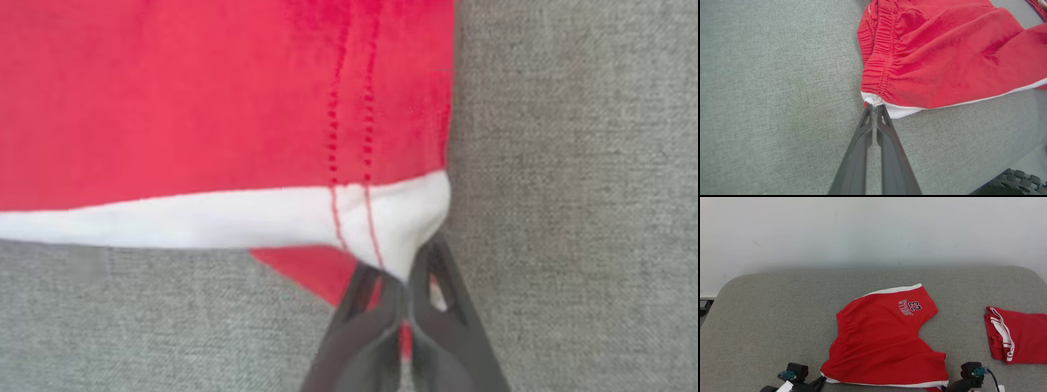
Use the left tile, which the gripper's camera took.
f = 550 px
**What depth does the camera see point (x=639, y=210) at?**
10.0 cm

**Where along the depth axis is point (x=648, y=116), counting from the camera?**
9.9 cm

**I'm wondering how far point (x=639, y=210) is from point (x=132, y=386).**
12.2 cm

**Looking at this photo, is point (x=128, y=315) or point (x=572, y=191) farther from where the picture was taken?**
point (x=128, y=315)

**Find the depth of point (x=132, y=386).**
13.9 cm

